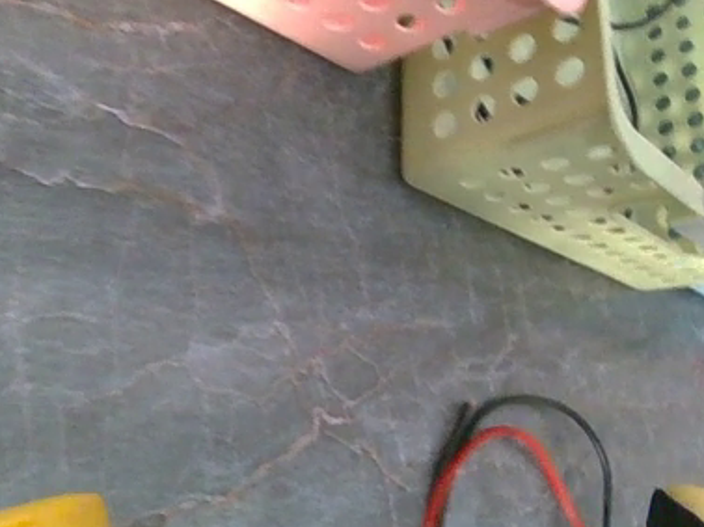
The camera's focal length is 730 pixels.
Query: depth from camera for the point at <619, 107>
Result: ~19.2 cm
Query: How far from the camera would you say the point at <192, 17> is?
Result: ~20.7 cm
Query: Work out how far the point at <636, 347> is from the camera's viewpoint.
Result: ~36.6 cm
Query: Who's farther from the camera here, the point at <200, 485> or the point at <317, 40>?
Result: The point at <317, 40>
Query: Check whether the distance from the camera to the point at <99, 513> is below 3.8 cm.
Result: No
